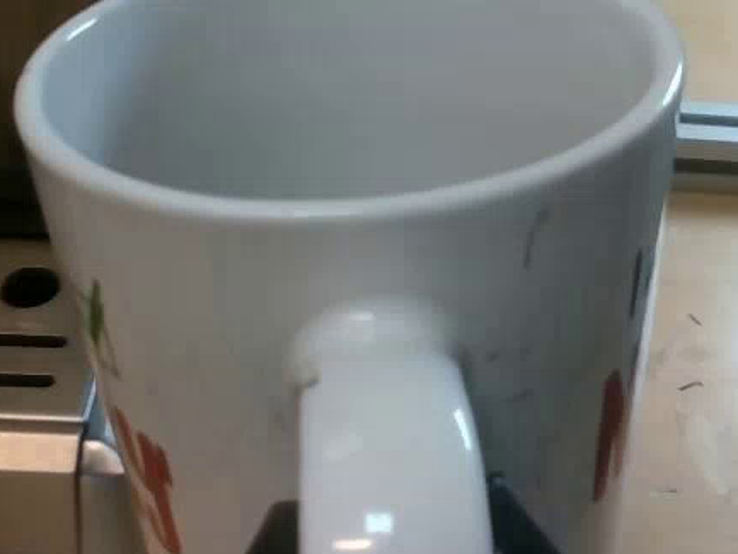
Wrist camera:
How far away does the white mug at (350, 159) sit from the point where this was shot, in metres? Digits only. 0.172
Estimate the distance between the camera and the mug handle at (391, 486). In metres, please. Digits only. 0.086
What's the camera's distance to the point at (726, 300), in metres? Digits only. 0.441
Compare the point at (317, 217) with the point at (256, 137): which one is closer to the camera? point at (317, 217)
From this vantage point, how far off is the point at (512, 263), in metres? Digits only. 0.108
